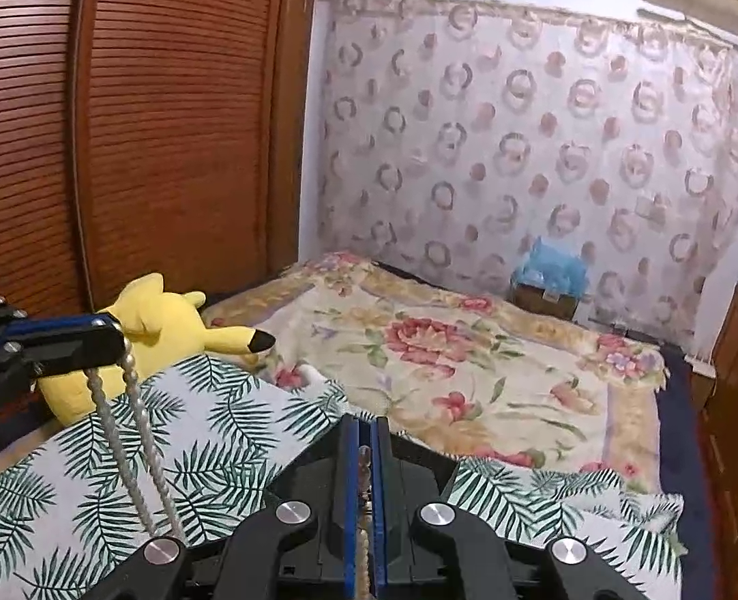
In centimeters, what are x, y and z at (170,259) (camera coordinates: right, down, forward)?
(-59.2, -12.7, 116.0)

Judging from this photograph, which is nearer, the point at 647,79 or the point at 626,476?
the point at 626,476

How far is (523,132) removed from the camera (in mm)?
1847

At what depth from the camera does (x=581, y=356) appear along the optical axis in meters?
1.217

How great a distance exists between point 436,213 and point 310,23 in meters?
1.370

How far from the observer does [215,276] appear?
135.0 cm

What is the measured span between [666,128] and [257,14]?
178.1cm

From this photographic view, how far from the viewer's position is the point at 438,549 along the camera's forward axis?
0.071m

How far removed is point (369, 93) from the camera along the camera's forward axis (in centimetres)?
212.7

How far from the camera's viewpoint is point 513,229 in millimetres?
2037

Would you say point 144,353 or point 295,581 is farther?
point 144,353

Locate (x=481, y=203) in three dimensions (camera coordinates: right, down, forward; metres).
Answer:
(0.576, -0.496, 2.066)

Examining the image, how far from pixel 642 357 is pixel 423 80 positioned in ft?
5.452

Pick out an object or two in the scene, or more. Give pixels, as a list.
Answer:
- thinner cream bead strand (361,583)
- slatted wardrobe (25,92)

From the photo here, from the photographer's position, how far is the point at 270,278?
5.141 feet

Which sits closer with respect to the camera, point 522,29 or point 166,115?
point 166,115

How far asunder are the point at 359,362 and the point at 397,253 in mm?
1349

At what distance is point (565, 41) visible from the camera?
1579mm
